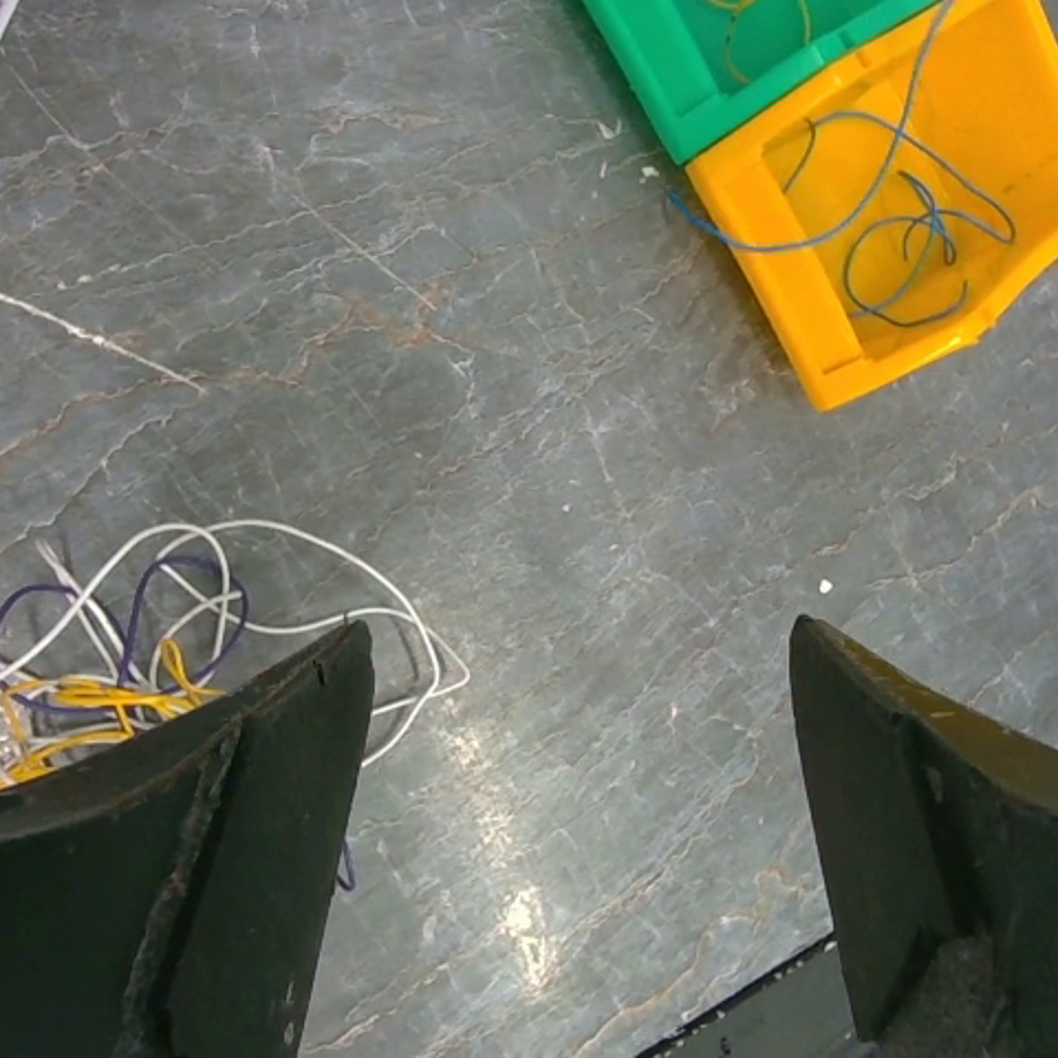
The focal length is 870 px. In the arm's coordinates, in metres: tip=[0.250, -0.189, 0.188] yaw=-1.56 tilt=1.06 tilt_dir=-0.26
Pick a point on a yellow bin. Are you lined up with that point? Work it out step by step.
Yellow bin: pixel (997, 109)
Spot straight below the gripper: (366, 646)
Gap right in the picture ≈ 0.280 m
Gap up in the picture ≈ 0.255 m
Picture right, in the arm's axes = (cos(yaw), sin(yaw)) = (cos(-1.56), sin(-1.56)) = (0.011, -1.000)
Picture up, in the arm's axes = (-sin(yaw), cos(yaw)) = (1.000, 0.011)
Move = gap right · picture right + gap up · picture up = 0.280 · (0.011, -1.000) + 0.255 · (1.000, 0.011) = (0.258, -0.277) m
Goal = tip + move = (0.250, -0.189) + (0.258, -0.277) = (0.508, -0.466) m
Length of the move = √(0.258² + (-0.277)²) = 0.379 m
Lined up (within 0.02 m)? 0.379 ≥ 0.02, so no
